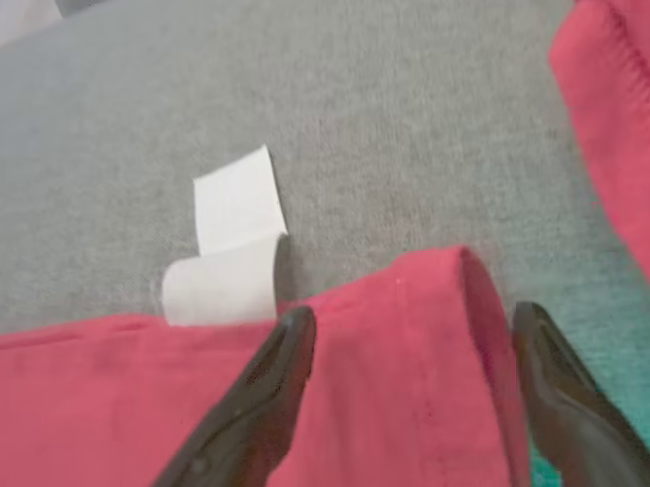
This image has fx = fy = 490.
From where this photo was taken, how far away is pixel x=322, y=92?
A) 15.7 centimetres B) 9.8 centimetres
A
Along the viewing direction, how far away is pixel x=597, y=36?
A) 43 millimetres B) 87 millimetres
B
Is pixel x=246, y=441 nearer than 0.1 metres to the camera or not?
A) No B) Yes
B
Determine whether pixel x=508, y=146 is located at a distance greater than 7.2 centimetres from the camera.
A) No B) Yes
B
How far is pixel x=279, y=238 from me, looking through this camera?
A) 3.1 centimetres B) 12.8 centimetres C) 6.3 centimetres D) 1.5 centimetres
B
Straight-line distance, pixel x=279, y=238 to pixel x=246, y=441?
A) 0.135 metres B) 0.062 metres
B
